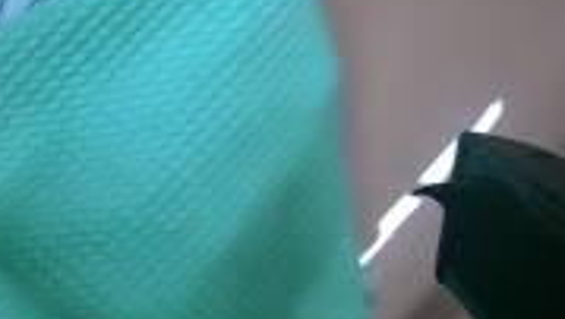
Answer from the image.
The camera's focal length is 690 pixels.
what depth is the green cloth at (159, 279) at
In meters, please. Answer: It's roughly 0.132 meters from the lens.
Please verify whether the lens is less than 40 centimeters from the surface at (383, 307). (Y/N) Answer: Y
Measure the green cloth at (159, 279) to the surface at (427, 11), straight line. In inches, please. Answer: Estimated: 3.2 inches.
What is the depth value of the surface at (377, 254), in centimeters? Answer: Its depth is about 16.0 centimeters.
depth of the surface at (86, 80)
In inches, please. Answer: Maybe 5.0 inches.
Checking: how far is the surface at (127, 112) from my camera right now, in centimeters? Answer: The surface at (127, 112) sits about 12.8 centimeters away.
